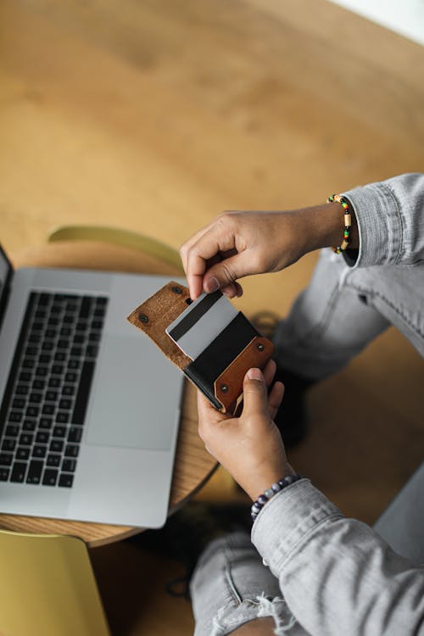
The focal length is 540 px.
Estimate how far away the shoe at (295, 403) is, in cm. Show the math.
Edge pixels: (290, 371), (290, 449)
Real size across the line of sight ≈ 19.3 cm
Size in pixels = 449 − 371 = 78 px
Distance = focal length × real size ÷ size in pixels = 540 × 19.3 ÷ 78 = 133.6 cm
